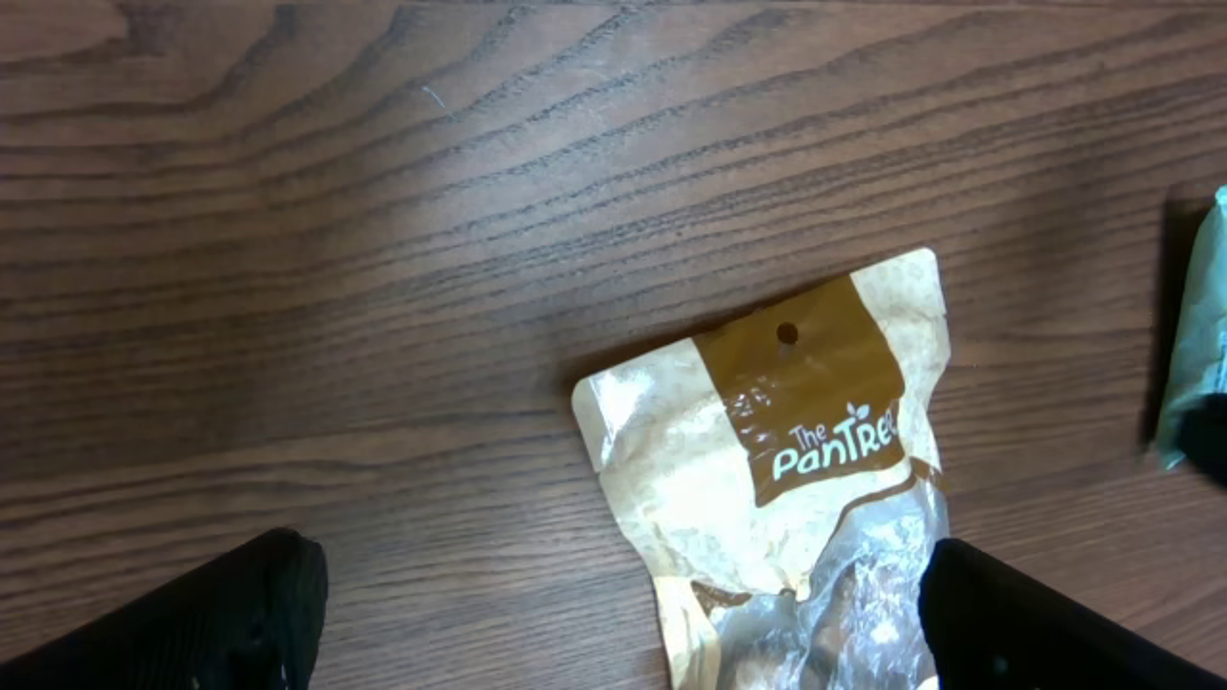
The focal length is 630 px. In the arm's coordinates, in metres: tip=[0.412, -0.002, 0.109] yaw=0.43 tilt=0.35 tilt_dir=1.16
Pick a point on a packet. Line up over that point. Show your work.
Packet: pixel (756, 428)
Going straight down, the gripper lands at: (517, 372)
Offset right in the image: about 0.069 m
Offset up in the image: about -0.013 m
Image right, in the arm's axes = (cos(yaw), sin(yaw)) = (cos(0.43), sin(0.43)) = (0.909, 0.417)
Image up, in the arm's axes = (-sin(yaw), cos(yaw)) = (-0.417, 0.909)
Move = offset right * image right + offset up * image up = 0.069 * (0.909, 0.417) + (-0.013) * (-0.417, 0.909) = (0.068, 0.017) m
Goal = tip + move = (0.412, -0.002) + (0.068, 0.017) = (0.480, 0.015) m
Length of the move = sqrt(0.068^2 + 0.017^2) = 0.070 m
Lined up before the move (within 0.02 m)? 0.070 >= 0.02, so no
